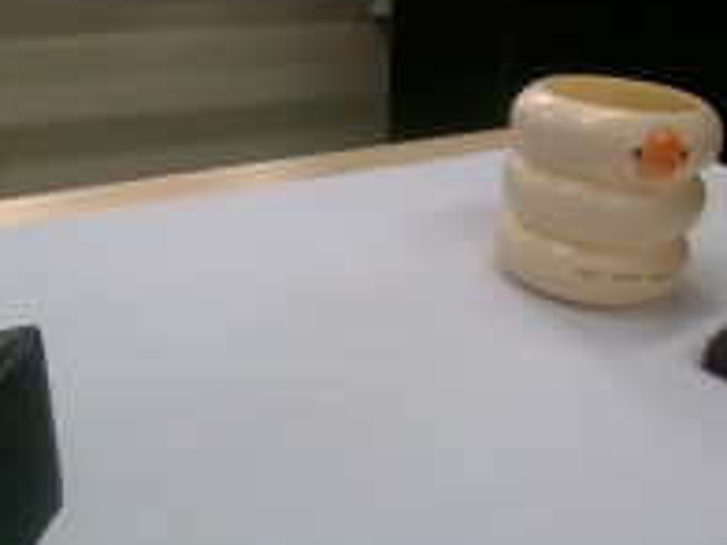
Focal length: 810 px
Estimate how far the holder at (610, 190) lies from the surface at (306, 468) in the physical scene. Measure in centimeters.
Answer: Around 19.9 cm.
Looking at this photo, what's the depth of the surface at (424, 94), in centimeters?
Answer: Maybe 154.4 cm.
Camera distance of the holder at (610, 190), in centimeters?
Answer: 37.8 cm or so.
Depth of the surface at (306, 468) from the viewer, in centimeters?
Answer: It's about 27.6 cm away.
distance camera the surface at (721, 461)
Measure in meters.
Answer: Close to 0.295 m.
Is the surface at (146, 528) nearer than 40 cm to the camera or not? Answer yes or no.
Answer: Yes.
